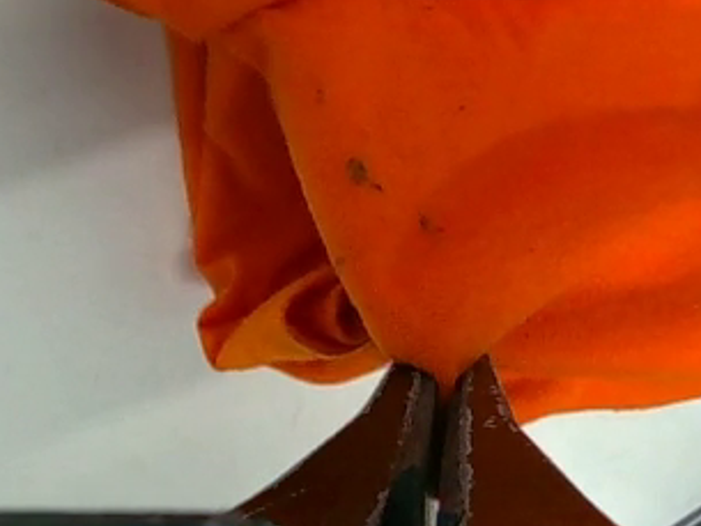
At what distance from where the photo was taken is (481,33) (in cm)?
19.3

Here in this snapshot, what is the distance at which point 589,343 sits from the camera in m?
0.16

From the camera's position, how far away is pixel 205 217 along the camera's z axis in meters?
0.19

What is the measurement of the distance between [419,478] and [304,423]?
0.560 ft

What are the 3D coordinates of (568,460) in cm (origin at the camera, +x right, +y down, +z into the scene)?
(9.0, 8.1, 36.1)

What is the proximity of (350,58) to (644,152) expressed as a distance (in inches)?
2.41

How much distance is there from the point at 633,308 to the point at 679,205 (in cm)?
2.3

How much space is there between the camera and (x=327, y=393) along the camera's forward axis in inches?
10.20

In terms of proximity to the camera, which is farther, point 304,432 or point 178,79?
point 304,432

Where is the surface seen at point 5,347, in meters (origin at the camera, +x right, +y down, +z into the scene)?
(-0.070, 0.017, 0.197)

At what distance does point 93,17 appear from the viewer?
0.17 meters

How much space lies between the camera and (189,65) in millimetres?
182

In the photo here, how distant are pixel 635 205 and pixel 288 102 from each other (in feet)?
0.22

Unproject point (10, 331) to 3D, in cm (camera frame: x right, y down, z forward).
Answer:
(-6.8, 1.4, 19.6)

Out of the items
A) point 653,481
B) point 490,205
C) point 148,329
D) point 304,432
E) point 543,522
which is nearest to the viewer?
point 543,522

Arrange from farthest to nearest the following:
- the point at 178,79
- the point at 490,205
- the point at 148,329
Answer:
the point at 148,329 → the point at 178,79 → the point at 490,205

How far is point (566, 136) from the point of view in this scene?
17.8cm

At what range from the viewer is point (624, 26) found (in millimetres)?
209

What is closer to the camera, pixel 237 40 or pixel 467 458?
pixel 467 458

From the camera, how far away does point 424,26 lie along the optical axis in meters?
0.19

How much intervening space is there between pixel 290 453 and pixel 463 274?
0.439 feet

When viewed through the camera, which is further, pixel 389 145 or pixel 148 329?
pixel 148 329
